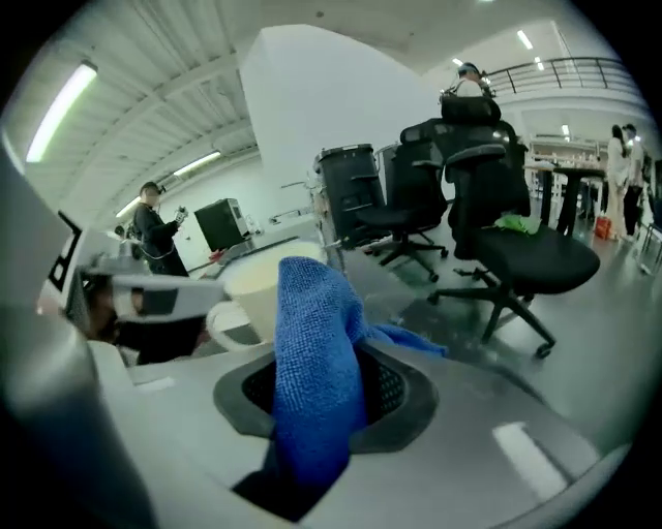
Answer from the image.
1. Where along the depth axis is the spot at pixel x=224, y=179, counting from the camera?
~339.3 cm
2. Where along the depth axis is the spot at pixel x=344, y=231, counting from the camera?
~146.4 cm
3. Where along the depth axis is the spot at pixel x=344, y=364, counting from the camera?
~6.4 cm
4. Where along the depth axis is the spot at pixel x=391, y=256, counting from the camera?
~117.3 cm
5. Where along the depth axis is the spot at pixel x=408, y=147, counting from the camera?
~108.4 cm
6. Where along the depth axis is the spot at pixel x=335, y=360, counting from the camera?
~6.1 cm
